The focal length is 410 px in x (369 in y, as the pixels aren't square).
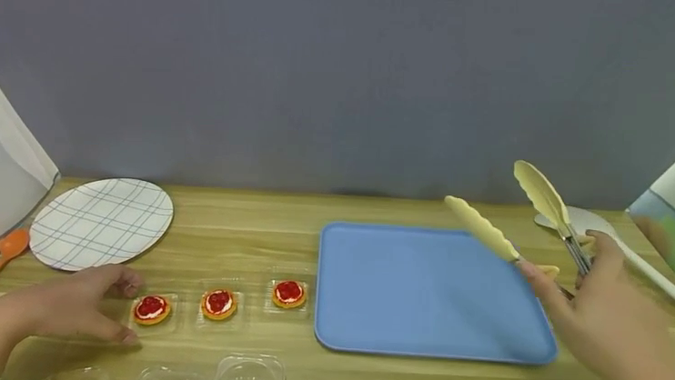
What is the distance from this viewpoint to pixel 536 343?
1.773 ft

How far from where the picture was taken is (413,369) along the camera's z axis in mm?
498

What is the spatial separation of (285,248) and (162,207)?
21.5 cm

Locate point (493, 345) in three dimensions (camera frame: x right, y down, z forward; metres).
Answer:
(0.193, 0.214, 0.534)

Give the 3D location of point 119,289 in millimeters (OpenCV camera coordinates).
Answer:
(-277, 140, 520)

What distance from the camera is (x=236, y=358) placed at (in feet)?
1.572

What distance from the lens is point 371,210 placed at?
71.0cm

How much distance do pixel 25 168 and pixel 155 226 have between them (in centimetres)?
21.4

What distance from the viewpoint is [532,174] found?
0.484 meters

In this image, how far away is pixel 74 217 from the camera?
2.027ft

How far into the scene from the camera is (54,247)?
1.883ft

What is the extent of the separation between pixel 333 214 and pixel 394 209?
10.9cm

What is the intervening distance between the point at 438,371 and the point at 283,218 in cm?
32.6

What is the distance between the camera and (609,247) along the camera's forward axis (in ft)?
1.364

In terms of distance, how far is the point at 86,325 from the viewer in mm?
428

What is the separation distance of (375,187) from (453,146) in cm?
19.6

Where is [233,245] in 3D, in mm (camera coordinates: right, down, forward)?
(-157, 91, 618)
